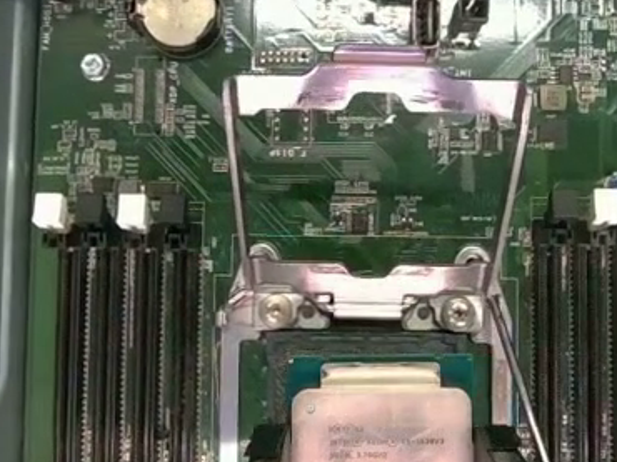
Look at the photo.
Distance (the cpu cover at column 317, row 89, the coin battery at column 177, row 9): 2.5 inches.
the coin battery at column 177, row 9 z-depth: 6.8 inches.
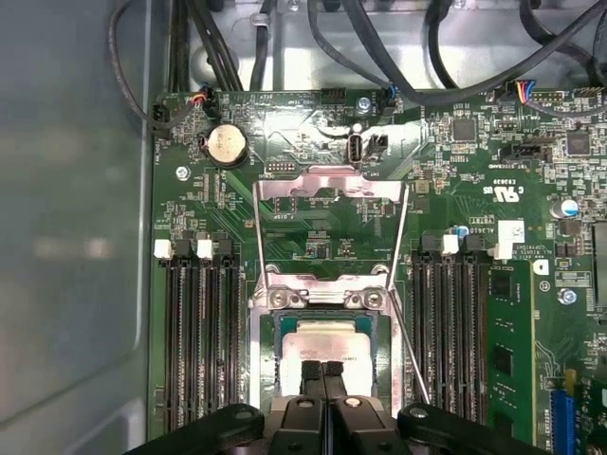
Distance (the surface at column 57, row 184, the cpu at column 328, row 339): 5.1 inches.
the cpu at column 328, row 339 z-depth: 7.1 inches.
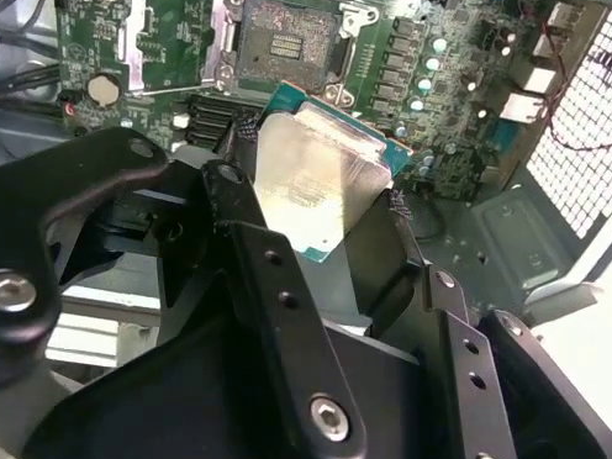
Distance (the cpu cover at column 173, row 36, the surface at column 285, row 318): 10.7 inches.
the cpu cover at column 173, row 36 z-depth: 11.7 inches.
